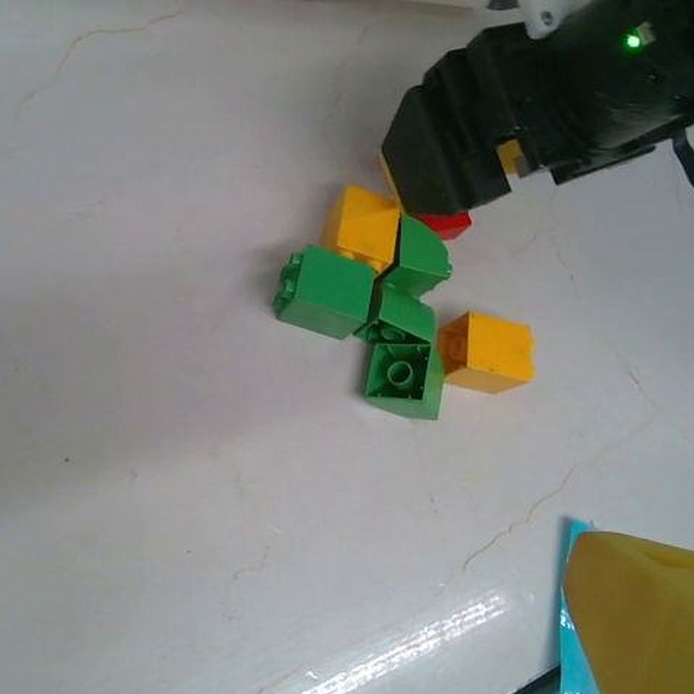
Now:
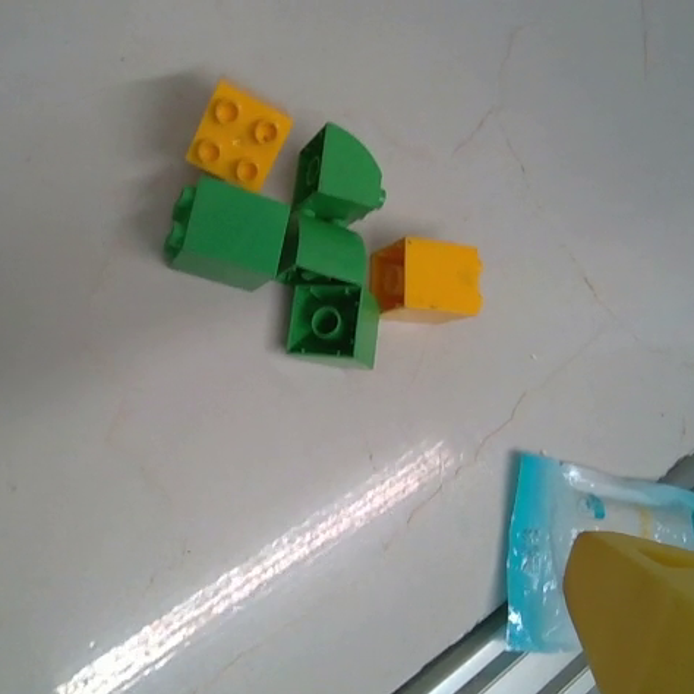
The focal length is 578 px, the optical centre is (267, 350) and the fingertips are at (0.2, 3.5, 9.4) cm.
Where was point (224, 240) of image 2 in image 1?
[325, 293]
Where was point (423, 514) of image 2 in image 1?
[478, 562]
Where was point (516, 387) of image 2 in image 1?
[566, 459]
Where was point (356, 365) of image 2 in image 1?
[422, 417]
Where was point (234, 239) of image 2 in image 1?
[333, 293]
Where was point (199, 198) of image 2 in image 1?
[306, 262]
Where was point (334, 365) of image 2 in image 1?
[403, 415]
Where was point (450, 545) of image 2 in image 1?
[503, 597]
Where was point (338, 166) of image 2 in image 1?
[413, 245]
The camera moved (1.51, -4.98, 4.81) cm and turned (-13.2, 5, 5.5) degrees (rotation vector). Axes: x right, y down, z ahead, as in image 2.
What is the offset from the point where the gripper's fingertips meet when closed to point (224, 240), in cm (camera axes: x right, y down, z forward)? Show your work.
In image 1: (325, 293)
Lens distortion: small
With the camera's turn undone = (325, 293) rotated by (13.2, -5, -5.5) degrees = (263, 150)
Disparity in y = 150 − 240 = -90 px
Pixels from centre = 150 − 350 = -200 px
Depth = (focal length × move down − pixels from centre × move ahead) ÷ disparity = (578 × (-4.98) − (-200) × 4.81) ÷ (-90) = (-2878.44 − (-962)) ÷ (-90) = -1916.44 ÷ (-90) = 21.3 cm
Right of the camera = (x − centre x) × depth ÷ focal length = (224 − 267) × 21.3 ÷ 578 = -1.6 cm
Down from the camera = (y − centre y) × depth ÷ focal length = (240 − 350) × 21.3 ÷ 578 = -4.1 cm
Offset = (right, down, depth) − fingertips = (-1.6, -4.1, 21.3) − (0.2, 3.5, 9.4) = (-1.8, -7.6, 11.9) cm
Between the fingers? no
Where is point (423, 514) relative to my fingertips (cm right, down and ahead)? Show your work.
In image 1: (478, 562)
Lens distortion: small
With the camera's turn undone = (478, 562) rotated by (13.2, -5, -5.5) degrees = (425, 400)
Disparity in y = 400 − 514 = -114 px
Pixels from centre = 400 − 350 = 50 px
Depth = (focal length × move down − pixels from centre × move ahead) ÷ disparity = (578 × (-4.98) − 50 × 4.81) ÷ (-114) = (-2878.44 − 240.5) ÷ (-114) = -3118.94 ÷ (-114) = 27.4 cm
Right of the camera = (x − centre x) × depth ÷ focal length = (423 − 267) × 27.4 ÷ 578 = 7.4 cm
Down from the camera = (y − centre y) × depth ÷ focal length = (514 − 350) × 27.4 ÷ 578 = 7.8 cm
Offset = (right, down, depth) − fingertips = (7.4, 7.8, 27.4) − (0.2, 3.5, 9.4) = (7.2, 4.3, 18.0) cm
Between the fingers? no
